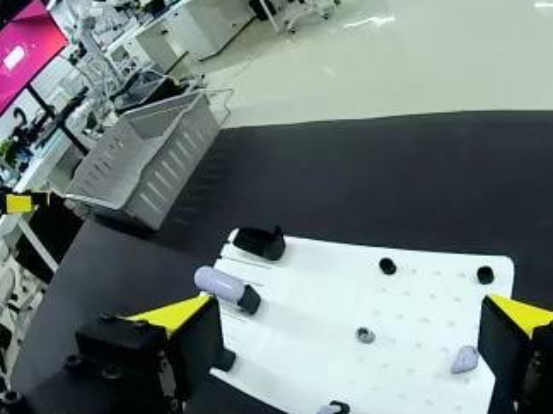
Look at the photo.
Q1. I want to know how far the case located at (x=226, y=287) is from the camera.
1. 23 in 2. 4 in 3. 12 in 4. 7 in
A1. 3. 12 in

Q2. What's the depth to the point at (x=378, y=249)?
1. 12 in 2. 26 in
A2. 1. 12 in

Q3. Q: distance between the point at (x=379, y=130) and the point at (x=205, y=283)?
1. 10 in 2. 18 in
A3. 1. 10 in

Q4. Which is at less depth: the point at (x=308, y=184) or the point at (x=502, y=101)?
1. the point at (x=308, y=184) 2. the point at (x=502, y=101)
A4. 1. the point at (x=308, y=184)

